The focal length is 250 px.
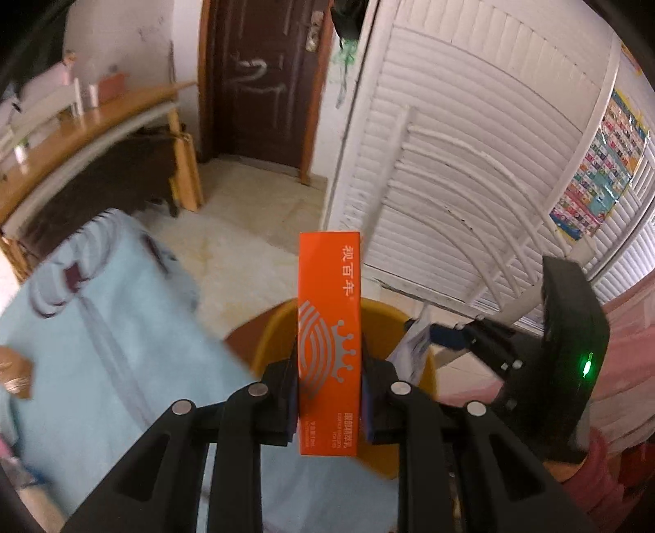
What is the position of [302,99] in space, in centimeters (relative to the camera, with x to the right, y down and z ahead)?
(-15.2, -104.5, 118.5)

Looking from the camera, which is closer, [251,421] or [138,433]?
[251,421]

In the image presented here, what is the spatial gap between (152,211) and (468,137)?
1.61 m

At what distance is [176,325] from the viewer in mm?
150

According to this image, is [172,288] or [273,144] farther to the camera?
[273,144]

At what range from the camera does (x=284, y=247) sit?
121.3cm

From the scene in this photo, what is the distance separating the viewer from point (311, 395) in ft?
0.30

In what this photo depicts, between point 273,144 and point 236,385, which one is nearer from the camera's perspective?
point 236,385

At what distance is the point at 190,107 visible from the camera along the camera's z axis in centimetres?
126.4

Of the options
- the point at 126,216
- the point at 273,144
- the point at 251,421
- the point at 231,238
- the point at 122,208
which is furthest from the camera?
the point at 273,144

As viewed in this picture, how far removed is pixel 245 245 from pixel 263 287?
0.867ft

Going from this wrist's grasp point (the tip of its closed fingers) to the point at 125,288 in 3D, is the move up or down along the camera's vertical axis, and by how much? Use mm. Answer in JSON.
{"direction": "up", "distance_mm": 27}

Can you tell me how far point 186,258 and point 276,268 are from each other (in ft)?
1.50

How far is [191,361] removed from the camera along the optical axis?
0.14 metres

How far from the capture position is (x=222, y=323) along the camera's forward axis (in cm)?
92.4

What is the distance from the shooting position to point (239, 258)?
1.13m

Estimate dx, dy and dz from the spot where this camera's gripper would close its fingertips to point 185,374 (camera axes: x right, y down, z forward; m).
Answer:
(-0.090, 0.025, 0.001)

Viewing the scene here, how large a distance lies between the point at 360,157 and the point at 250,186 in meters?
0.96

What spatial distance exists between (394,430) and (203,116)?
75.80 inches

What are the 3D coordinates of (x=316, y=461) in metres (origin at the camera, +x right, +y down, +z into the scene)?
(-0.007, 0.104, 0.116)

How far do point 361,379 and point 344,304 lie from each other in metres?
0.03

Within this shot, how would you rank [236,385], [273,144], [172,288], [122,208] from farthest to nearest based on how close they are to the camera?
[273,144], [122,208], [172,288], [236,385]

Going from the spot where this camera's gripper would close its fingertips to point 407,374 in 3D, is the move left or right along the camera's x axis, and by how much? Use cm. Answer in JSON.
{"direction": "right", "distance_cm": 5.3}

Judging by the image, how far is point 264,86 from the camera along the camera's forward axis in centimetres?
116.0

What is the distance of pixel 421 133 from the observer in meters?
0.32

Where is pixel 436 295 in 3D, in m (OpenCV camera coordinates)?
(0.505, 0.076, 1.103)

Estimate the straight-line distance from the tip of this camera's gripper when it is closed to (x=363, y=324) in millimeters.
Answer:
215
